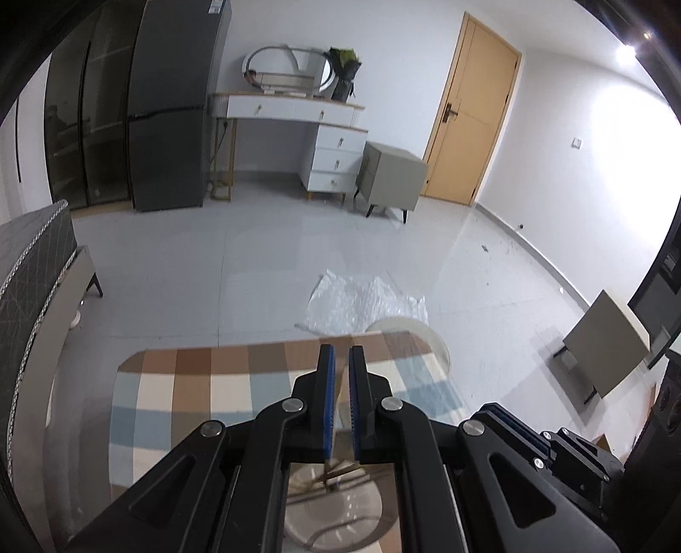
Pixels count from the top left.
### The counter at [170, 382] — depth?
330 mm or so.

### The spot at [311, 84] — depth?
1485 mm or so.

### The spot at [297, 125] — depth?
1747 mm or so.

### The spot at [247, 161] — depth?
1830 mm or so.

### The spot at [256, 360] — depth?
404 mm or so.

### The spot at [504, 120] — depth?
2072 mm or so.

